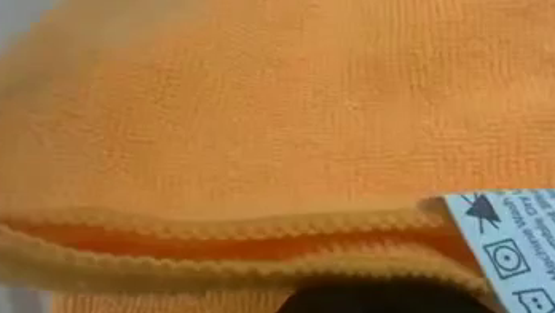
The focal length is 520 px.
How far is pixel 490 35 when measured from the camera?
13.7 centimetres

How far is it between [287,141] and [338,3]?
0.172 feet

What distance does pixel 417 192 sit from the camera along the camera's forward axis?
117 millimetres

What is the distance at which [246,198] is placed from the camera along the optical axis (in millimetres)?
126

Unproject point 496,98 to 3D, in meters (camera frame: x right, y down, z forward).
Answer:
(0.056, -0.015, 0.127)

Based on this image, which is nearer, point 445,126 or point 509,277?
point 509,277

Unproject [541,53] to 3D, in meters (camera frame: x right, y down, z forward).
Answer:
(0.069, -0.027, 0.131)

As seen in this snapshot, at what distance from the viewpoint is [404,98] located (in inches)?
5.31

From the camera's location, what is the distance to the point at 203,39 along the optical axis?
16.6 cm

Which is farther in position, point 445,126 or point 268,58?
point 268,58

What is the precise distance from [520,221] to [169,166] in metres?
0.084

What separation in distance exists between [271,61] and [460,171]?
6.5 cm

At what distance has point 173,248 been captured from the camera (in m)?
0.108

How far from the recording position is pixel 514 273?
0.092 meters

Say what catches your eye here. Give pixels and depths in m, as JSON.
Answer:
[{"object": "white care label", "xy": [535, 257], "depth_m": 0.094}]

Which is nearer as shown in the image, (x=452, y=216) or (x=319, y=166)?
(x=452, y=216)

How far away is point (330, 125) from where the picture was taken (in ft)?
0.444

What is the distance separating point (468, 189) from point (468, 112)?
0.076ft
